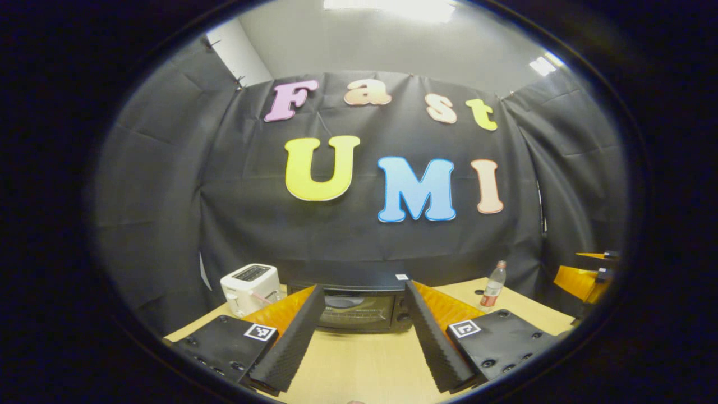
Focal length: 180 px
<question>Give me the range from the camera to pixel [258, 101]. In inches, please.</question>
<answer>33.9 inches</answer>
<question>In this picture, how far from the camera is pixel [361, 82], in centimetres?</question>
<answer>88.0 centimetres</answer>
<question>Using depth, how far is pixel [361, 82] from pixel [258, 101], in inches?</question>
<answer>26.9 inches</answer>
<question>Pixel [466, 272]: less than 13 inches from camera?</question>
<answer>No</answer>
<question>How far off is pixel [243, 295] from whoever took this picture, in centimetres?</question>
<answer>38.5 centimetres</answer>
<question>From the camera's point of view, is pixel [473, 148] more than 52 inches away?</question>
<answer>No</answer>
